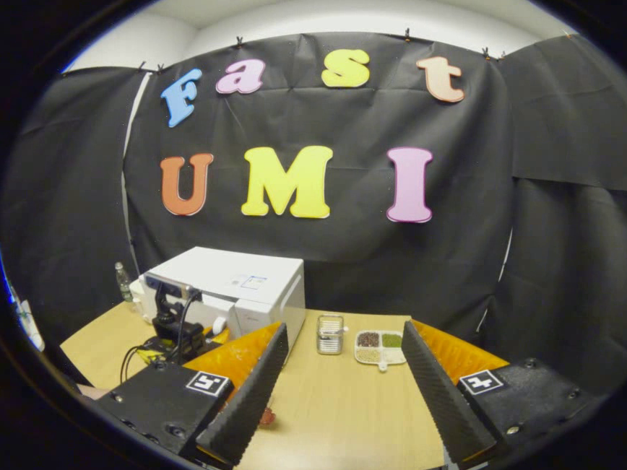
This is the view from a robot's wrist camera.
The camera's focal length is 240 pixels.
how far away is the spot at (328, 273) from the camera in this shot
Use inches. Answer in JSON.
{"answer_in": 35.8}
Of the spot at (189, 232) and the spot at (282, 131), which one is farther from the camera? Answer in JSON.
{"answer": "spot at (189, 232)"}
Give me the range from the camera to the spot at (332, 170). Use inches. Answer in JSON.
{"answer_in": 33.1}
What is the direct line distance between the spot at (333, 110) and the spot at (328, 273) in inches? Answer in JSON.
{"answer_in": 29.1}
Tell me the distance from the camera to the spot at (333, 110). Use inches. Answer in JSON.
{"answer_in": 30.3}
How far apart, point to point, are the spot at (170, 109) and the spot at (284, 230) in inches? Answer in JSON.
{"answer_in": 36.6}
Give me the range from the camera to the spot at (170, 109). Use inches. Answer in JSON.
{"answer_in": 31.7}
Are the camera and the spot at (284, 230) more than 25 inches apart? Answer in JSON.
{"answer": true}
